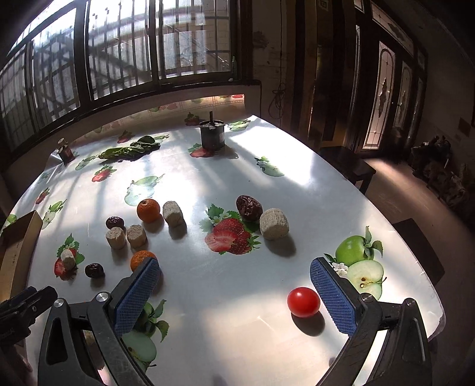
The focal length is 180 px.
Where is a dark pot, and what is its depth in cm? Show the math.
Location: (212, 135)
Endpoints: (200, 134), (224, 131)
Apparent size = sqrt((224 - 200)**2 + (134 - 131)**2) = 24 px
True size ~ 5.6 cm
Depth = focal length * true size / apparent size = 180 * 5.6 / 24 = 42.0 cm
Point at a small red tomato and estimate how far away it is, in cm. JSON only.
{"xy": [303, 301], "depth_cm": 13.2}
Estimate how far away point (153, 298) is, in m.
0.163
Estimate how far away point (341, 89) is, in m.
0.963
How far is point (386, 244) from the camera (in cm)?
16.4
